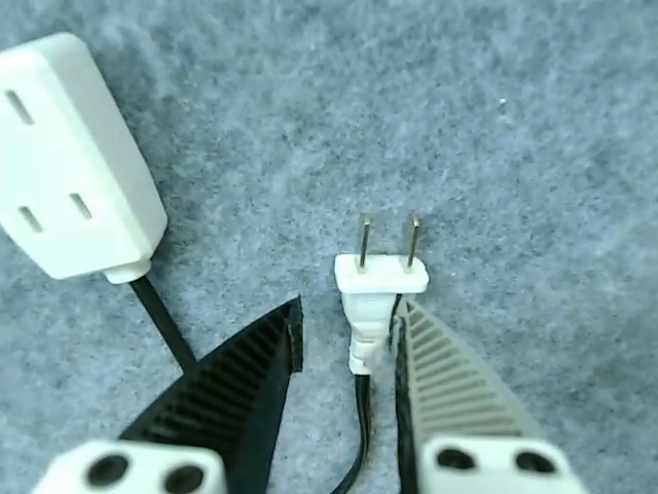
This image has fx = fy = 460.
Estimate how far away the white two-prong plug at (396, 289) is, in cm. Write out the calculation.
Physical size ≈ 2.2 cm
Edges: (341, 298), (427, 285)
Size in the image = sqrt((427 - 341)^2 + (298 - 285)^2) = 87 px
Distance = focal length * physical size / size in the image = 460 * 2.2 / 87 = 11.6 cm
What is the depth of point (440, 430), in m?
0.080
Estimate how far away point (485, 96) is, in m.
0.097
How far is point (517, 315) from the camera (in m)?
0.129
